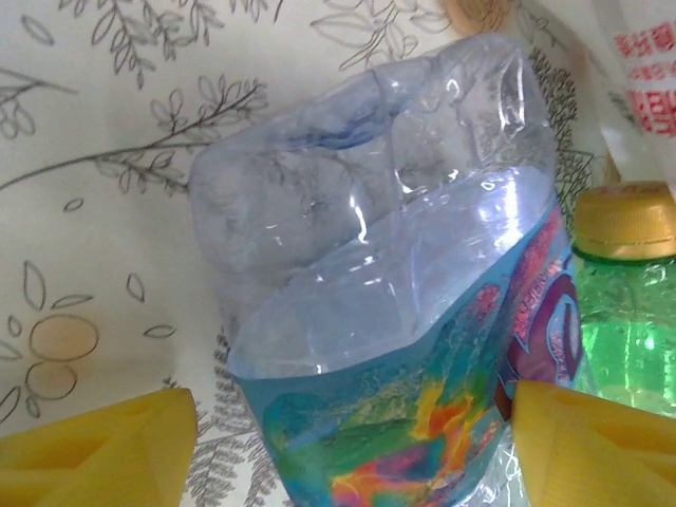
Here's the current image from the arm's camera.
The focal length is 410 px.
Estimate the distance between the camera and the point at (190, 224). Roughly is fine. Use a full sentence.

The point at (190, 224) lies at roughly 98 millimeters from the camera.

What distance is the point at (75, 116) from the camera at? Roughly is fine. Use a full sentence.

The distance between the lens and the point at (75, 116) is 84 millimeters.

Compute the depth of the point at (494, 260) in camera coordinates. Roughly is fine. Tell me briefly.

The point at (494, 260) is at a depth of 81 millimeters.

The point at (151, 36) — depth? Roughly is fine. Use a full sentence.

The estimated depth of the point at (151, 36) from the camera is 88 millimeters.

